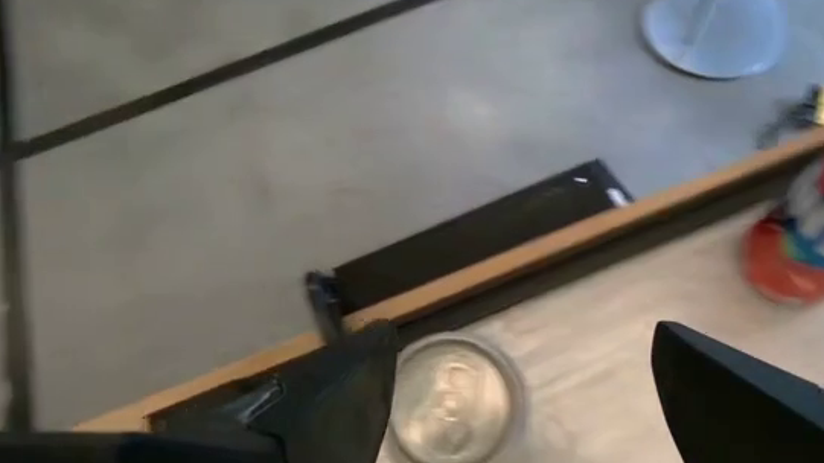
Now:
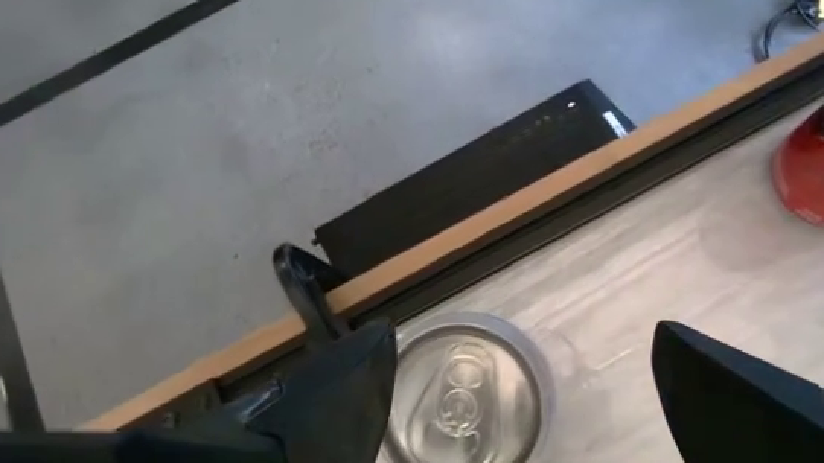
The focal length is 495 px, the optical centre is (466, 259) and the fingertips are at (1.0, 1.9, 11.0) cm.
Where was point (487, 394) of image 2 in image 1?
[473, 396]
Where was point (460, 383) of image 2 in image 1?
[452, 385]
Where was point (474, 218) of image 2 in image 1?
[477, 266]
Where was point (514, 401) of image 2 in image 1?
[495, 403]
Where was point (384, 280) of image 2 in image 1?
[395, 311]
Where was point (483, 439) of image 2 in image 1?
[467, 431]
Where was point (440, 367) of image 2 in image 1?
[436, 372]
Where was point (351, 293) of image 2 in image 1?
[365, 317]
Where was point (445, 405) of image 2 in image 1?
[437, 402]
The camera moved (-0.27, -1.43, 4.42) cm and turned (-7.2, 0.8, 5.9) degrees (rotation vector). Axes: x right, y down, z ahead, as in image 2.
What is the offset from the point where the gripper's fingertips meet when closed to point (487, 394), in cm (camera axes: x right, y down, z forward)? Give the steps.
Same point in image 1: (473, 396)
Lens distortion: small
With the camera's turn undone = (473, 396) rotated by (7.2, -0.8, -5.9) degrees = (477, 330)
Parallax in y = 330 − 394 = -64 px
Pixels from centre = 330 − 259 = 71 px
Depth = (focal length × move down − pixels from centre × move ahead) ÷ parallax = (495 × (-1.43) − 71 × 4.42) ÷ (-64) = (-707.85 − 313.82) ÷ (-64) = -1021.67 ÷ (-64) = 16.0 cm
Right of the camera = (x − centre x) × depth ÷ focal length = (487 − 466) × 16.0 ÷ 495 = 0.7 cm
Down from the camera = (y − centre y) × depth ÷ focal length = (394 − 259) × 16.0 ÷ 495 = 4.4 cm
Offset = (right, down, depth) − fingertips = (0.7, 4.4, 16.0) − (1.0, 1.9, 11.0) = (-0.3, 2.5, 5.0) cm
Between the fingers? no
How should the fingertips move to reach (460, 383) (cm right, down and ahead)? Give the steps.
Same point in image 1: (452, 385)
Lens distortion: small
With the camera's turn undone = (452, 385) rotated by (7.2, -0.8, -5.9) degrees = (455, 322)
Parallax in y = 322 − 383 = -61 px
Pixels from centre = 322 − 259 = 63 px
Depth = (focal length × move down − pixels from centre × move ahead) ÷ parallax = (495 × (-1.43) − 63 × 4.42) ÷ (-61) = (-707.85 − 278.46) ÷ (-61) = -986.31 ÷ (-61) = 16.2 cm
Right of the camera = (x − centre x) × depth ÷ focal length = (460 − 466) × 16.2 ÷ 495 = -0.2 cm
Down from the camera = (y − centre y) × depth ÷ focal length = (383 − 259) × 16.2 ÷ 495 = 4.1 cm
Offset = (right, down, depth) − fingertips = (-0.2, 4.1, 16.2) − (1.0, 1.9, 11.0) = (-1.2, 2.2, 5.2) cm
Between the fingers? no
